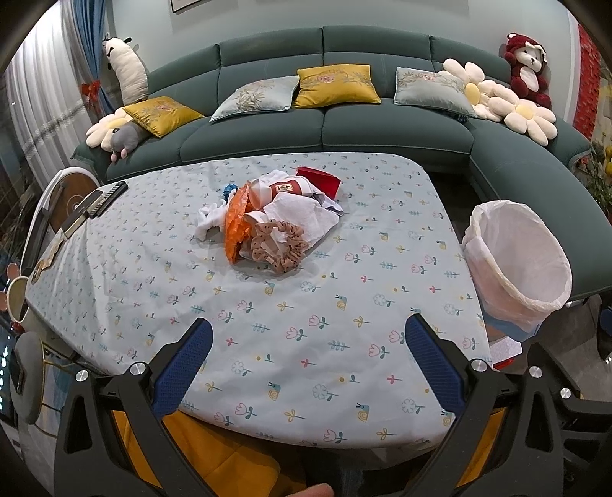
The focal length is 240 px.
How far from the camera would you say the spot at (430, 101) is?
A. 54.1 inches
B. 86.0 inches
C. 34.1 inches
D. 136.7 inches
C
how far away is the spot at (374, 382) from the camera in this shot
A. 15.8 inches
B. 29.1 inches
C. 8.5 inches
C
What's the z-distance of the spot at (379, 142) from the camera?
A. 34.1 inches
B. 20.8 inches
A
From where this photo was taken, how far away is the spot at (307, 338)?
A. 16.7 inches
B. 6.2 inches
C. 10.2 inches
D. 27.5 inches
C
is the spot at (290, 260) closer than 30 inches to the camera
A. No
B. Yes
B
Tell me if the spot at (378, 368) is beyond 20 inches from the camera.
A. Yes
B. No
B
